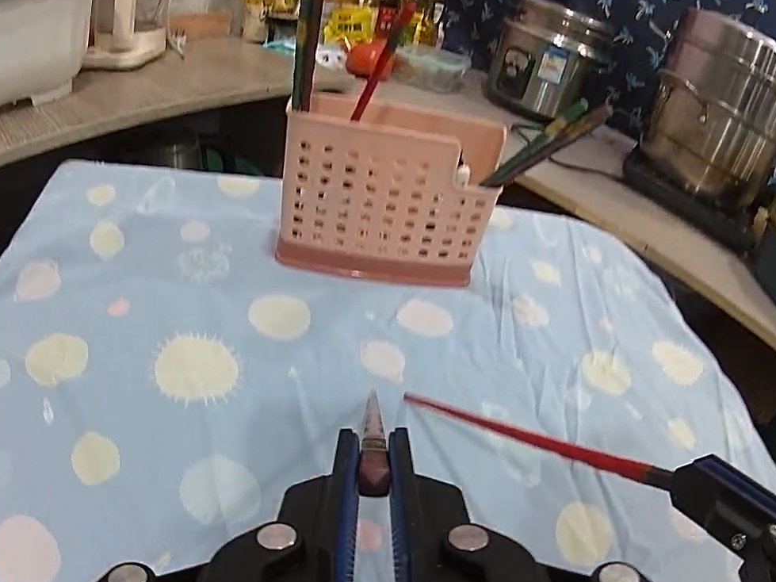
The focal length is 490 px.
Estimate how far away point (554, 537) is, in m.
0.278
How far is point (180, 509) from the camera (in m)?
0.249
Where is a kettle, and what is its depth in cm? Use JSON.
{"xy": [120, 38], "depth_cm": 62.8}
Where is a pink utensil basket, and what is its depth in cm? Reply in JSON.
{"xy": [371, 199], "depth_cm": 39.8}
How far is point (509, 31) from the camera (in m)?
0.868
